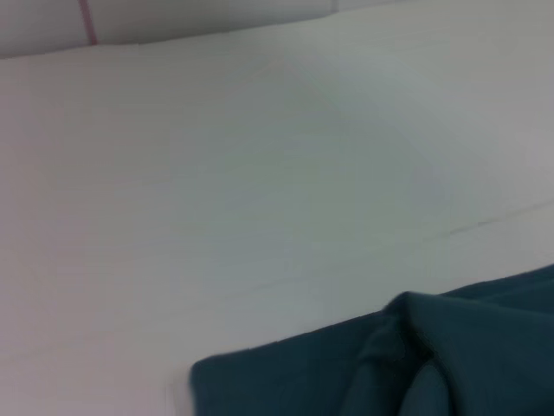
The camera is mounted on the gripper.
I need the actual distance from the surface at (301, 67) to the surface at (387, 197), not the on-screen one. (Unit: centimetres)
Somewhere around 32.3 centimetres.
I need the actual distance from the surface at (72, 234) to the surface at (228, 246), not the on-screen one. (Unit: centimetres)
Somewhere around 11.8 centimetres.
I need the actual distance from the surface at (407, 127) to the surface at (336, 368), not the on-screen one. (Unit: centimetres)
Somewhere around 31.2 centimetres.
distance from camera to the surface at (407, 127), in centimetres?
Maybe 52.0 centimetres.
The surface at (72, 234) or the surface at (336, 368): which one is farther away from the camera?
The surface at (72, 234) is more distant.
